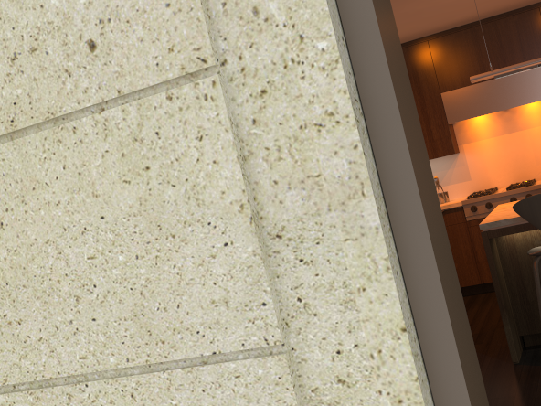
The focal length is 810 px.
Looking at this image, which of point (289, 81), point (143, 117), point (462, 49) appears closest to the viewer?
point (289, 81)

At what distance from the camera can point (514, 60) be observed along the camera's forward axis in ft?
25.8

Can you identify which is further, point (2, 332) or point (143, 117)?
point (2, 332)

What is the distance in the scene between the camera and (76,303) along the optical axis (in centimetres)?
169

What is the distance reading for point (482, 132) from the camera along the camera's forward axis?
8.35 m

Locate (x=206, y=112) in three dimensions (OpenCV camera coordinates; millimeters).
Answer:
(-120, -170, 1522)

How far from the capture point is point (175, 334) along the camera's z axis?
1600 mm

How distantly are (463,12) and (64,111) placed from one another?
622cm

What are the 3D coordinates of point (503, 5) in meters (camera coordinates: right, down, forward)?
(2.13, -1.81, 7.46)

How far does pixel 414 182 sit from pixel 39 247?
0.80 metres

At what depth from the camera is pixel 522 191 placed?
7.61 m

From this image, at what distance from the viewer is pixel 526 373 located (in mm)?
4966

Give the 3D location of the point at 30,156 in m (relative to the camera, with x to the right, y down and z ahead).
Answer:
(-0.51, -0.10, 1.70)

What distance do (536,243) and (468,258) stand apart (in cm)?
250

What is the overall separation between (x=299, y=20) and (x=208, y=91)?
0.70ft

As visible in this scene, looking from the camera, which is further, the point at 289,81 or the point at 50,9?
the point at 50,9

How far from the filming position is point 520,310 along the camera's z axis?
547 centimetres

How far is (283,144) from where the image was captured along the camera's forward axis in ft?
4.90

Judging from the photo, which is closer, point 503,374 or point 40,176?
point 40,176

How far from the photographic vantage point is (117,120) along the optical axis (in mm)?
1603

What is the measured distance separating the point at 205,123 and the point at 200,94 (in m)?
0.06

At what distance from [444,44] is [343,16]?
22.7 ft

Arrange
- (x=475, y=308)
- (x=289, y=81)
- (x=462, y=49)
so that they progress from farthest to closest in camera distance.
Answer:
1. (x=462, y=49)
2. (x=475, y=308)
3. (x=289, y=81)
